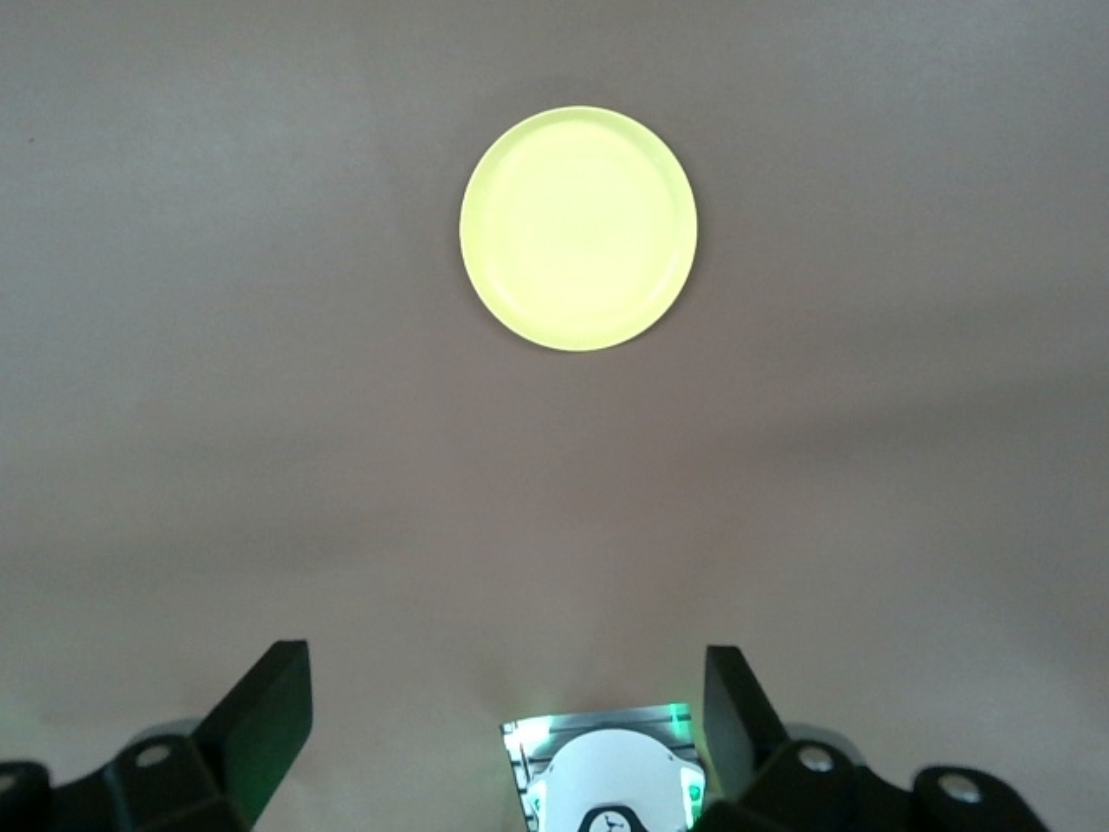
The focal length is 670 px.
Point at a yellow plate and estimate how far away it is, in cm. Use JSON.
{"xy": [579, 212], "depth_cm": 53.0}
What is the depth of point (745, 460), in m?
0.59
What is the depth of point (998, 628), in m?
0.64
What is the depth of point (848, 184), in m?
0.52
